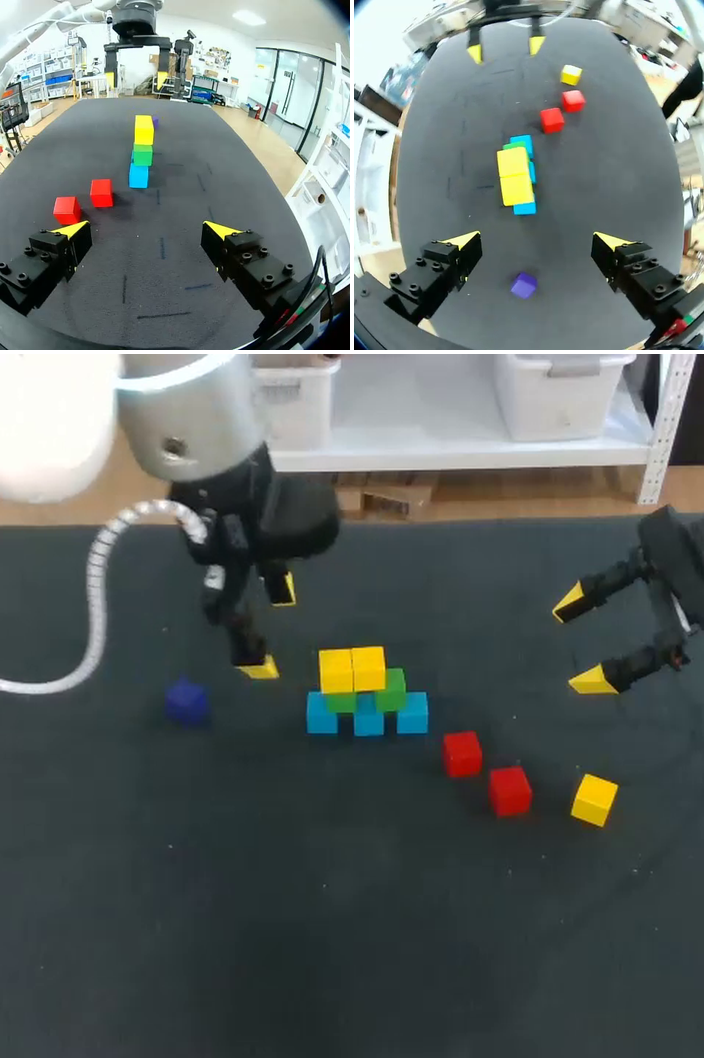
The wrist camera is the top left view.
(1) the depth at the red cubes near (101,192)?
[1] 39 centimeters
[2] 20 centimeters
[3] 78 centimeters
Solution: 2
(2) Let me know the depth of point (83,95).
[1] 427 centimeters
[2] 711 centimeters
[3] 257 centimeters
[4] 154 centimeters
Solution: 3
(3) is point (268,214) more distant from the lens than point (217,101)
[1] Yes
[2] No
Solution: 2
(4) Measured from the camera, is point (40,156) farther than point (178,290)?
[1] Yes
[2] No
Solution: 1
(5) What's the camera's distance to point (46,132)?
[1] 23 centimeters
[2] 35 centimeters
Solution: 2
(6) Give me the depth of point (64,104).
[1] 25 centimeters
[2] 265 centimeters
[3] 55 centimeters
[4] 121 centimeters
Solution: 2
